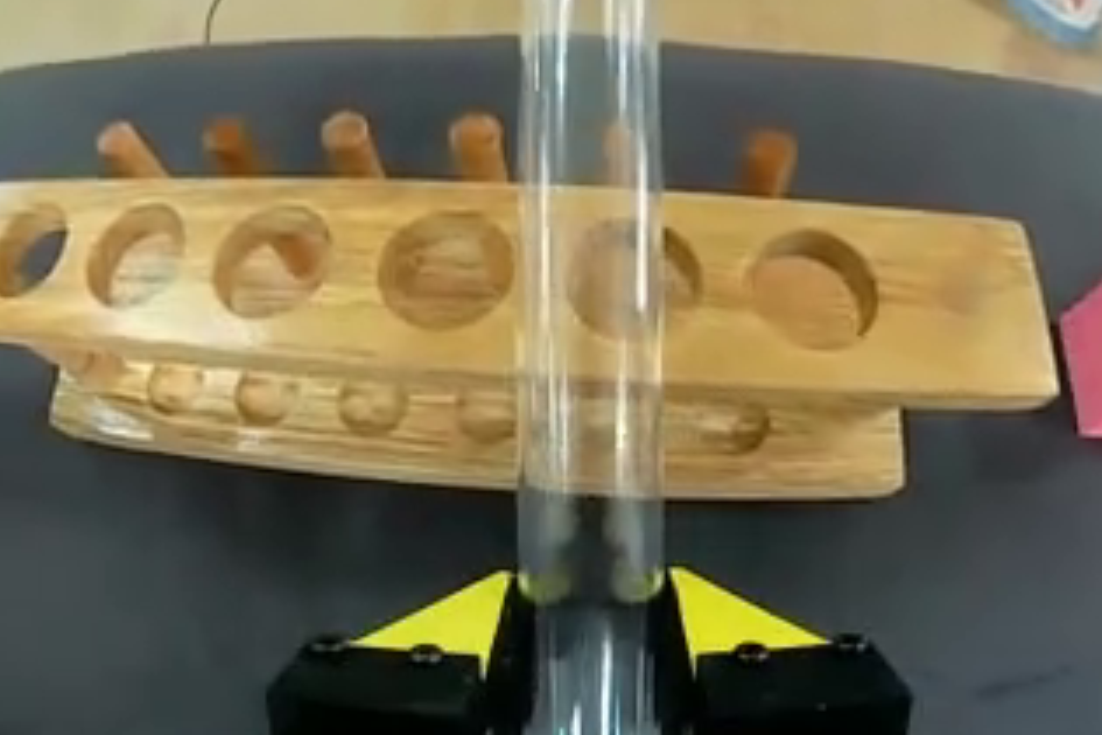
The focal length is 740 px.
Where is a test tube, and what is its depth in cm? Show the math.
Pixel: (592, 274)
Edges: (523, 447), (659, 447)
Span in the image = 659 - 523 = 136 px
Actual span ≈ 1.8 cm
Distance from the camera = focal length × actual span / span in the image = 740 × 1.8 / 136 = 9.8 cm
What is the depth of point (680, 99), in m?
0.243
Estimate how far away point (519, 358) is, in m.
0.101
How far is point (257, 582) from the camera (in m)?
0.170
